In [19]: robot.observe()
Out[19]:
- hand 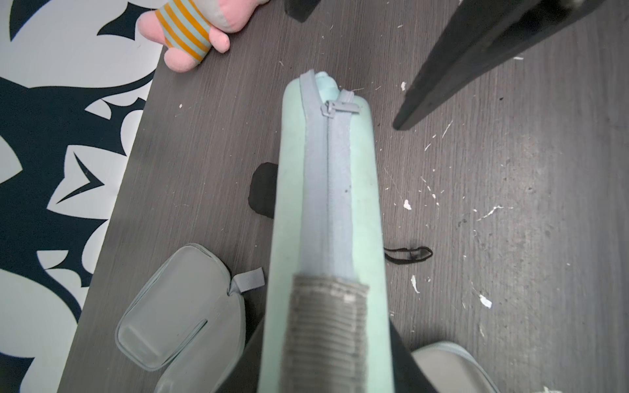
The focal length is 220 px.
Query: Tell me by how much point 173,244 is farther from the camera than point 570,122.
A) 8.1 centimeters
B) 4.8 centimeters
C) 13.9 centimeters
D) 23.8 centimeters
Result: C) 13.9 centimeters
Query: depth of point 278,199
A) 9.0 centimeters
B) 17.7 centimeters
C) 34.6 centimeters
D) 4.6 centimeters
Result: A) 9.0 centimeters
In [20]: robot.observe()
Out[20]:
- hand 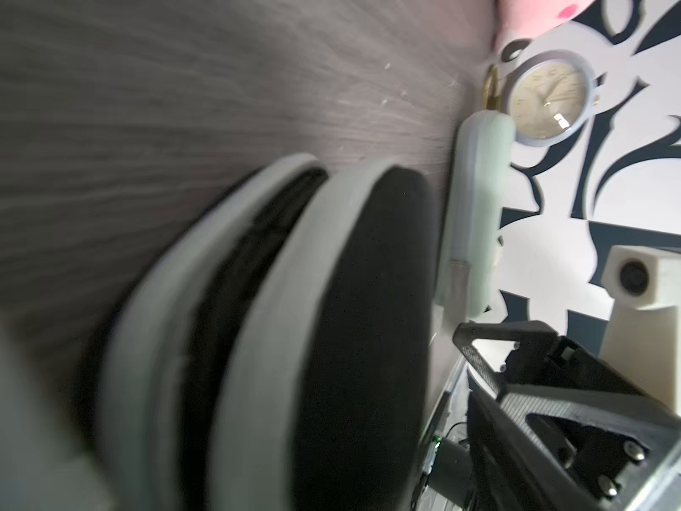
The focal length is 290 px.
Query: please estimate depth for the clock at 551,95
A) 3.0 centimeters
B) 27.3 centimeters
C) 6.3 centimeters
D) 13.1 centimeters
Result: B) 27.3 centimeters
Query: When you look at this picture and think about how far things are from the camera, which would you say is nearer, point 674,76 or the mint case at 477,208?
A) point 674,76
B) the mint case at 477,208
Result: B) the mint case at 477,208
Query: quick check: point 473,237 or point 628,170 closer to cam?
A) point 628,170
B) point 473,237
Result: B) point 473,237
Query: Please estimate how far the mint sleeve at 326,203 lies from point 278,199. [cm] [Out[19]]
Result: 2.2 centimeters
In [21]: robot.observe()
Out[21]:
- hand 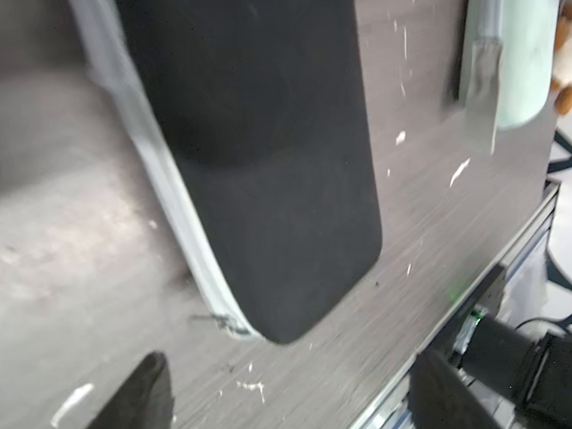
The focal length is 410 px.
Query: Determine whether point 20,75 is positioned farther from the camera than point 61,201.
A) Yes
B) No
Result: B) No
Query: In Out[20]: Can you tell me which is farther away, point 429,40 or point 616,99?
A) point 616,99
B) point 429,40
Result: A) point 616,99
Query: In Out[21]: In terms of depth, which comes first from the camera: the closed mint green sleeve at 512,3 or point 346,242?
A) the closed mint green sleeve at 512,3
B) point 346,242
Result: B) point 346,242
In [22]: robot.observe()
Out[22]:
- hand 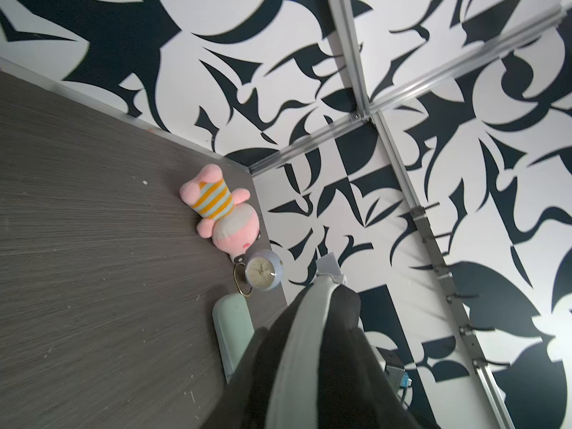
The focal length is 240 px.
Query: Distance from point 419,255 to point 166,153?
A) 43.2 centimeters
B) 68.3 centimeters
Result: B) 68.3 centimeters
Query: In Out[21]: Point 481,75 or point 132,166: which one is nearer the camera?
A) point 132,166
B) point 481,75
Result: A) point 132,166
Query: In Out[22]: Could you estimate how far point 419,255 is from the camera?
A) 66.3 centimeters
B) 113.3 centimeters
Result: A) 66.3 centimeters
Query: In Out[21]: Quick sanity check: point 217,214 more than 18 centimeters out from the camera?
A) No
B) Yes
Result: A) No
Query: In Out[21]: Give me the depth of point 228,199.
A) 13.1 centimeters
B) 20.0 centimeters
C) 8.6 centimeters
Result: A) 13.1 centimeters
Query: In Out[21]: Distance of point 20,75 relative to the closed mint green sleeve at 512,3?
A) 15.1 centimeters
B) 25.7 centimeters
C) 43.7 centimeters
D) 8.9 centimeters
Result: B) 25.7 centimeters
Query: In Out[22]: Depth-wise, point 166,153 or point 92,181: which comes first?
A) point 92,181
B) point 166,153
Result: A) point 92,181
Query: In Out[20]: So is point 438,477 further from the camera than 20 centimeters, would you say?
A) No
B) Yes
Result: B) Yes
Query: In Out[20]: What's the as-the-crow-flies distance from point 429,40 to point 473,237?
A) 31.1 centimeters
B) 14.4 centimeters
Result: B) 14.4 centimeters
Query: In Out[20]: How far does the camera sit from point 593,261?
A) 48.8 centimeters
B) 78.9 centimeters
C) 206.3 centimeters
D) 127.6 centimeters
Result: A) 48.8 centimeters
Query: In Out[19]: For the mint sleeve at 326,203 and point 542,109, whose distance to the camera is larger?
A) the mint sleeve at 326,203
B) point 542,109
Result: B) point 542,109
